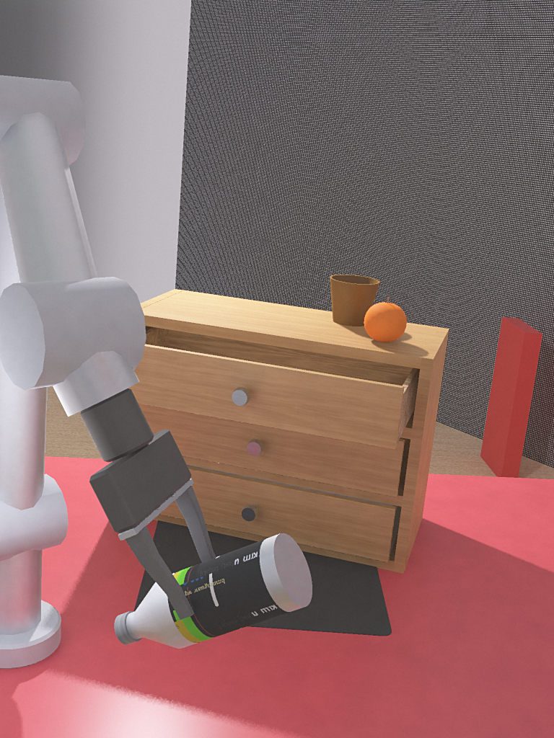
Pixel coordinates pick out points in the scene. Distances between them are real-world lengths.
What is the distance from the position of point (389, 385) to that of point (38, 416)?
1.616 ft

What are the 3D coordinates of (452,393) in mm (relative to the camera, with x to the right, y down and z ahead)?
(947, 130, 4923)

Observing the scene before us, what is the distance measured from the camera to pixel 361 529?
1.480 m

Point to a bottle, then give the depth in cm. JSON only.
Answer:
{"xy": [224, 594], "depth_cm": 82.4}

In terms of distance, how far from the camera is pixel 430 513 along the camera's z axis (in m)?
1.728

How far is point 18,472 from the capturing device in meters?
1.108

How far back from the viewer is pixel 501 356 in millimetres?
4332

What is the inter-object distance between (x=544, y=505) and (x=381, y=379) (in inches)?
20.00

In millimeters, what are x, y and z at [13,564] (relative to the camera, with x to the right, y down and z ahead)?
(-330, 245, 1142)

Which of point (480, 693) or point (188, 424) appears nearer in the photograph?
point (480, 693)

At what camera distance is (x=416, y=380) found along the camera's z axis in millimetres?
1487

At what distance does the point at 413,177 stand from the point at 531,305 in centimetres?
100.6

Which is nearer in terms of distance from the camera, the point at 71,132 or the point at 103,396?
the point at 103,396

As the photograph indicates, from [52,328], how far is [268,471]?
2.514 feet

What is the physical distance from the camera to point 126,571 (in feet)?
4.655

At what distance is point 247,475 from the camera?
1528mm

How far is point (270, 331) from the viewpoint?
1.473 metres

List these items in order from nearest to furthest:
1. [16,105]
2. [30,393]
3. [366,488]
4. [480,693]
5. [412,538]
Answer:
[16,105] → [30,393] → [480,693] → [366,488] → [412,538]
